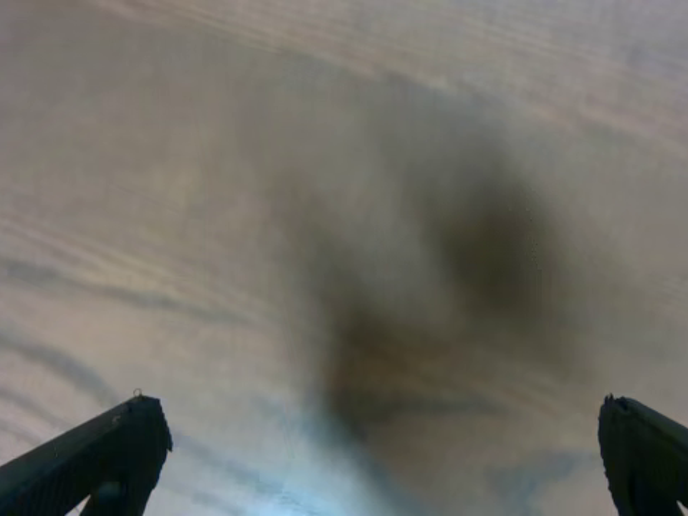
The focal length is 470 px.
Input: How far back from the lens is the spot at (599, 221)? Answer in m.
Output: The camera is 0.261 m from the spot at (599, 221).
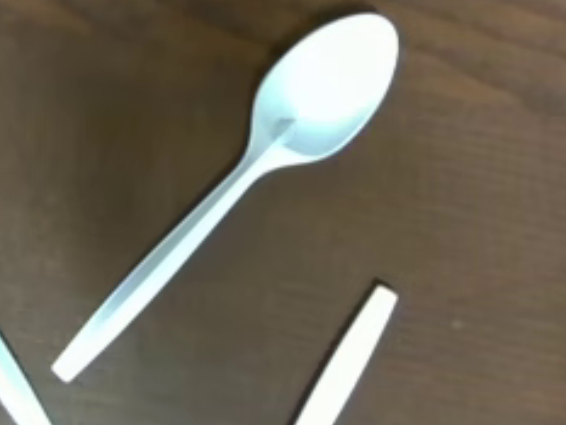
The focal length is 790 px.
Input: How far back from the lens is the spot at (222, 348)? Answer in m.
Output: The camera is 0.279 m from the spot at (222, 348).
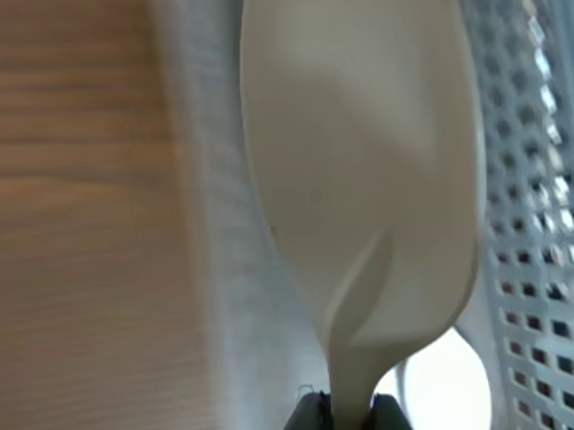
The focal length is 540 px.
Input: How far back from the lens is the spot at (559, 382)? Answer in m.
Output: The camera is 0.192 m from the spot at (559, 382).
